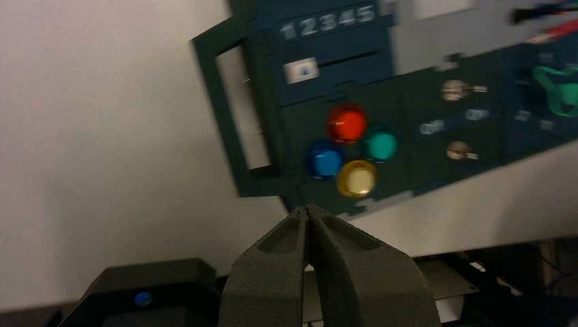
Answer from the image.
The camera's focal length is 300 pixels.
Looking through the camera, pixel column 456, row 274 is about 58.1 cm away.
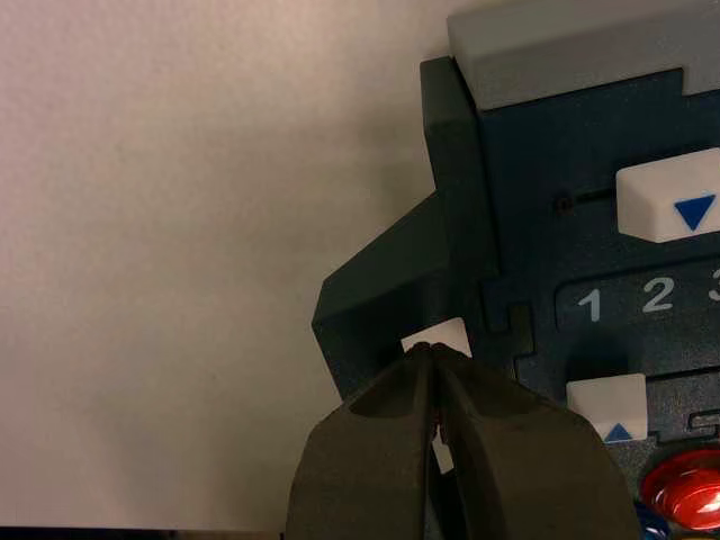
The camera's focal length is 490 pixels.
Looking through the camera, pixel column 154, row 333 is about 24.3 cm away.
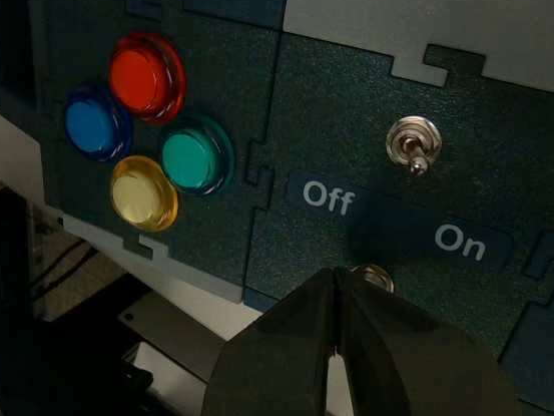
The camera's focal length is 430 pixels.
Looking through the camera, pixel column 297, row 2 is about 13.2 cm away.
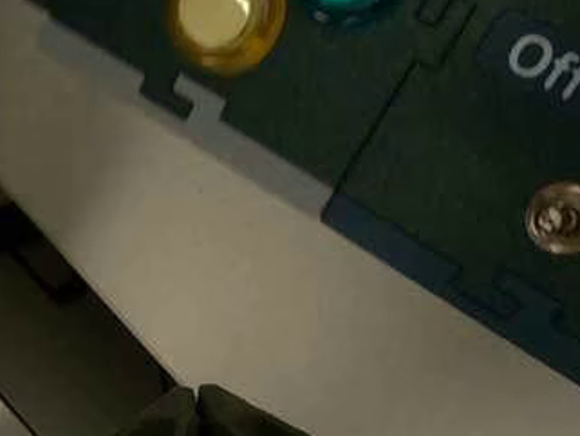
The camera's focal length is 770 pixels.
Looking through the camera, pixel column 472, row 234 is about 20.4 cm away.
